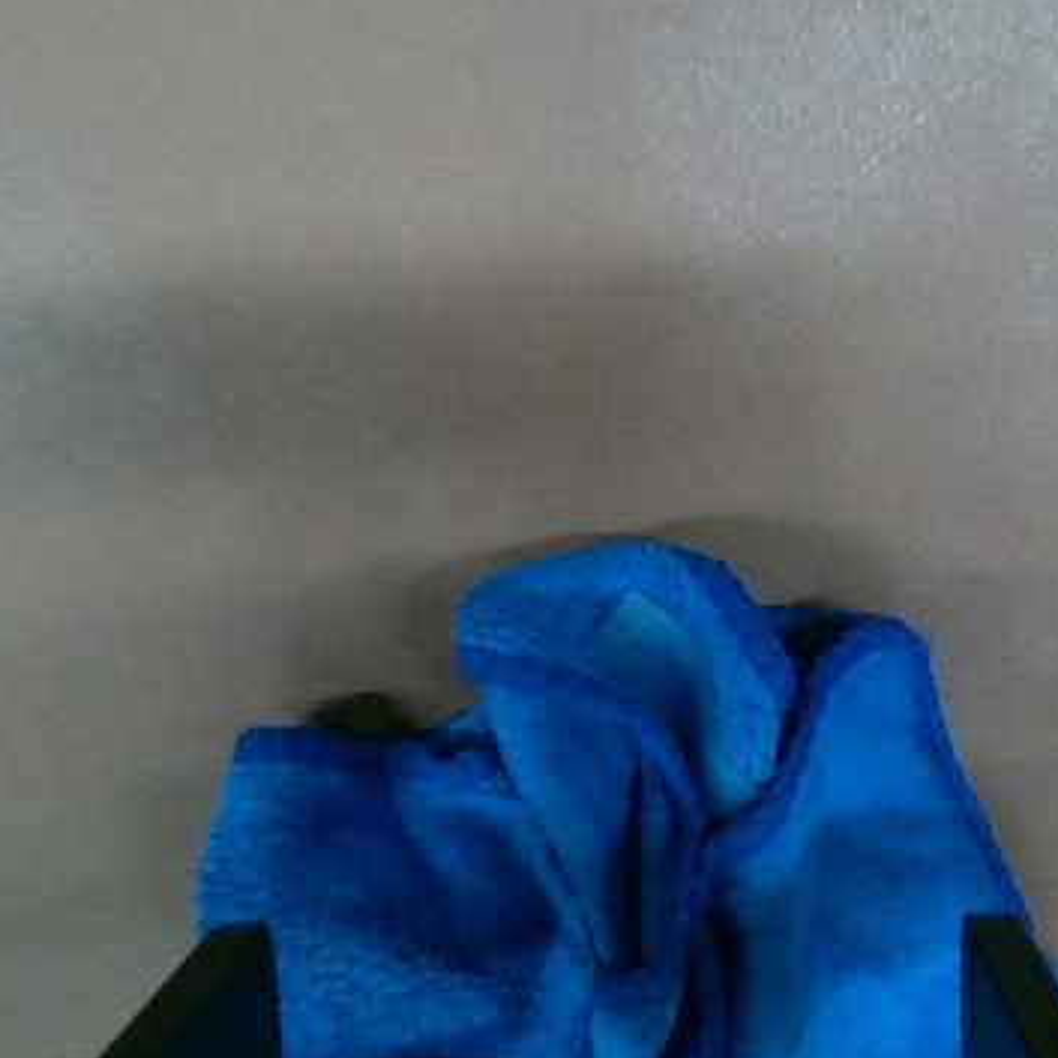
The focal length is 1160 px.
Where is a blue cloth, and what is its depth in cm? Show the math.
Location: (618, 930)
Endpoints: (202, 887), (1014, 887)
Span in the image = 1014 − 202 = 812 px
Actual span ≈ 11.2 cm
Depth = focal length × actual span / span in the image = 1160 × 11.2 / 812 = 16.0 cm
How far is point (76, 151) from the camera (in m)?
0.160
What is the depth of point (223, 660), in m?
0.179
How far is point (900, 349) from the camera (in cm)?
16.7
